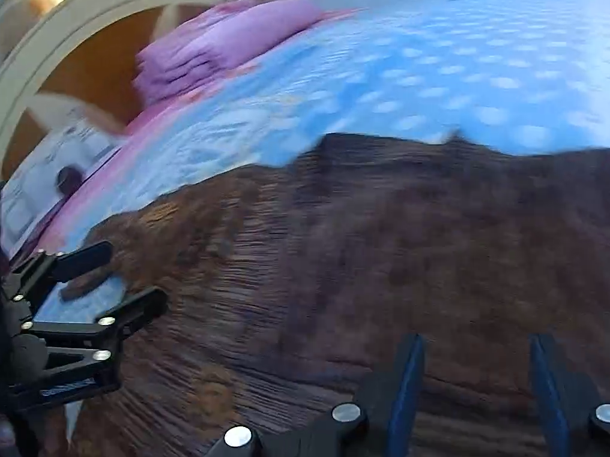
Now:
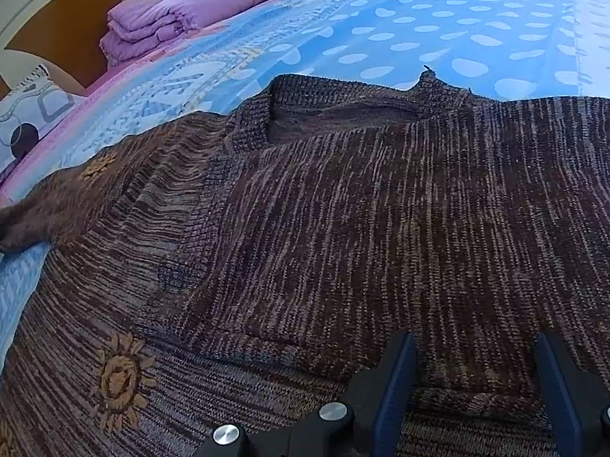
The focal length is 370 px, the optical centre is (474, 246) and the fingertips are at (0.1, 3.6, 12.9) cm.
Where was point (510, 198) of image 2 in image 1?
[520, 242]
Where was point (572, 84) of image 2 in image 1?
[581, 125]
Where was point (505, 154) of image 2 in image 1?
[517, 205]
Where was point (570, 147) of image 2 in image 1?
[571, 196]
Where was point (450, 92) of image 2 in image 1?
[473, 149]
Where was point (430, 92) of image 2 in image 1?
[457, 150]
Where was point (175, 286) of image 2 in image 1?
[257, 325]
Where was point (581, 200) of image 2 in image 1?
[579, 242]
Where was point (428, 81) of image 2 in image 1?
[456, 141]
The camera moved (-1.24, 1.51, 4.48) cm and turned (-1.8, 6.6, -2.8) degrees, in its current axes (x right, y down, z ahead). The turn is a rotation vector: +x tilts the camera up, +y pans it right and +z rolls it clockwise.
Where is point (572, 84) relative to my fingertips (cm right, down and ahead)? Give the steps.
In image 1: (581, 125)
Lens distortion: too large to triangulate
Depth by eye ~ 26.1 cm
Right of the camera ~ 7.7 cm
Down from the camera ~ -12.7 cm
From the fingertips = (right, down, depth) - fingertips = (7.7, -12.7, 26.1) - (0.1, 3.6, 12.9) = (7.6, -16.3, 13.2) cm
Between the fingers? no
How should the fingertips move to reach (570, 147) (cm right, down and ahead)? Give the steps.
In image 1: (571, 196)
Lens distortion: too large to triangulate
Depth by eye ~ 17.9 cm
Right of the camera ~ 4.9 cm
Down from the camera ~ -5.0 cm
From the fingertips = (right, down, depth) - fingertips = (4.9, -5.0, 17.9) - (0.1, 3.6, 12.9) = (4.8, -8.6, 5.0) cm
Between the fingers? no
